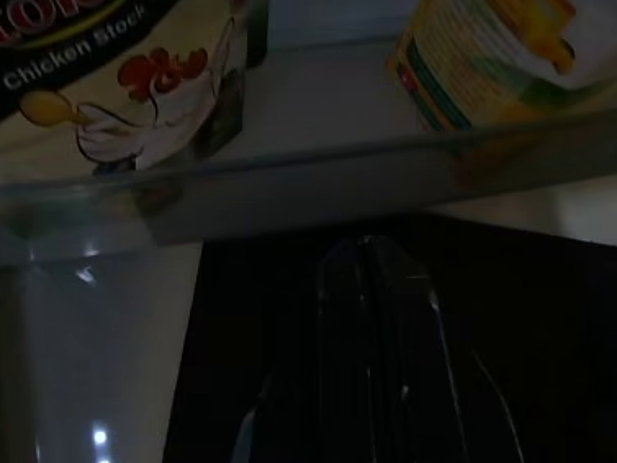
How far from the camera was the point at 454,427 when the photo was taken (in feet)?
0.233

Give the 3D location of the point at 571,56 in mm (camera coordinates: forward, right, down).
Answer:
(186, 76, -51)

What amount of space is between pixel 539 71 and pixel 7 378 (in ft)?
1.641

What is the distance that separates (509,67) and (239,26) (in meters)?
0.092

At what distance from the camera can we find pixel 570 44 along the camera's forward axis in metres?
0.182

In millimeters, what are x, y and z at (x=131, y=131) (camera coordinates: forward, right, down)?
(204, -56, -31)

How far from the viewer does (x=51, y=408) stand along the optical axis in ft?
1.791

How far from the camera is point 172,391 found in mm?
562

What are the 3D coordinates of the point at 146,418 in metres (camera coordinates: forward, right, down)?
(0.554, -0.135, 0.154)

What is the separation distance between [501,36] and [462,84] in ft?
0.120

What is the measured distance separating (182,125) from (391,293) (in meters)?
0.153

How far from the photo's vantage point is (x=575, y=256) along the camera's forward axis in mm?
647

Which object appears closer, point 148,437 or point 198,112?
point 198,112

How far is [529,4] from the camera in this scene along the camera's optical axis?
0.598ft

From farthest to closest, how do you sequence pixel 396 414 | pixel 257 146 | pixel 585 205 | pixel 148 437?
pixel 585 205 → pixel 148 437 → pixel 257 146 → pixel 396 414

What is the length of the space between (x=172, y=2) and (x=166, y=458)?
0.452m

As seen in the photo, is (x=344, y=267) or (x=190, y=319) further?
(x=190, y=319)

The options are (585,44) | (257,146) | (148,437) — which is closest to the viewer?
(585,44)

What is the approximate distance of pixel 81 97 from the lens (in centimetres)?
17.9

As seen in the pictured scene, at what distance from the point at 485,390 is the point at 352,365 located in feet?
0.050

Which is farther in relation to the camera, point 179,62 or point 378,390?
point 179,62

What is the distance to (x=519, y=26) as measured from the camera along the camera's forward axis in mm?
191

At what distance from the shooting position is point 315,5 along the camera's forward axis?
278 millimetres
